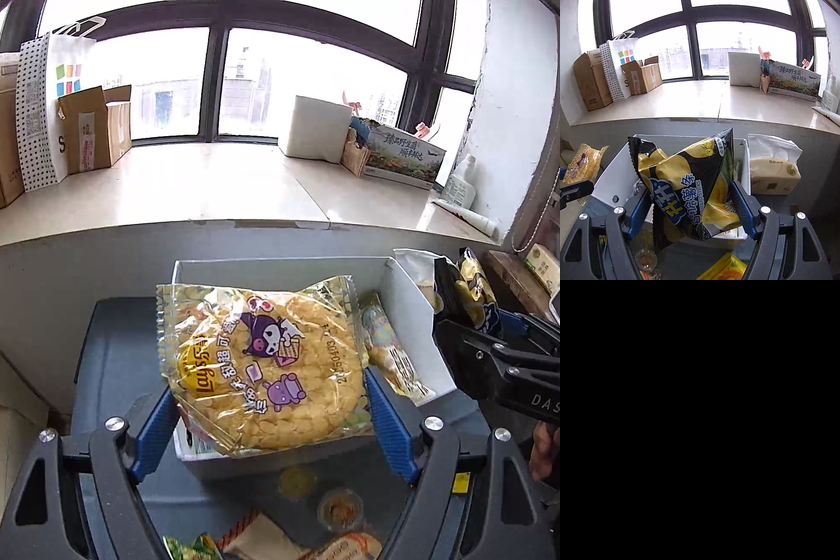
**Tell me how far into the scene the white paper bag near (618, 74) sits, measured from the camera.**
approximately 23.0 inches

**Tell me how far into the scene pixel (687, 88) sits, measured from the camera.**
approximately 25.1 inches

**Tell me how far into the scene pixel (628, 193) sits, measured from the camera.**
approximately 11.8 inches

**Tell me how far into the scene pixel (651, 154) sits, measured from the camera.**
approximately 3.6 inches

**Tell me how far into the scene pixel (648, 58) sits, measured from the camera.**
approximately 29.9 inches

